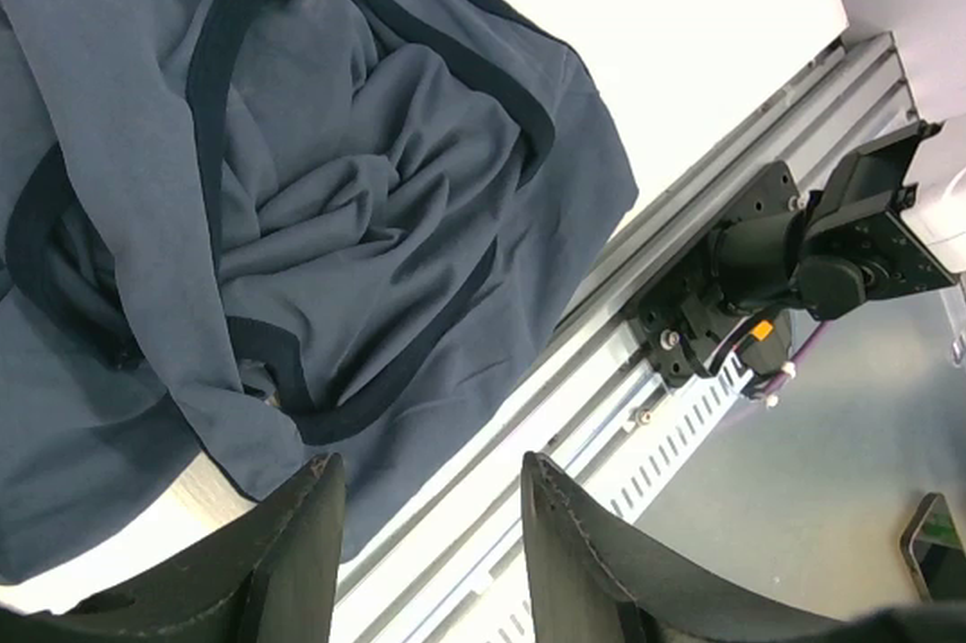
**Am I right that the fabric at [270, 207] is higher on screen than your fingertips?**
yes

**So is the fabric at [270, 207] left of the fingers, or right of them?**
left

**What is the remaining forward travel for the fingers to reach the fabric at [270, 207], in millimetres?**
roughly 148 millimetres

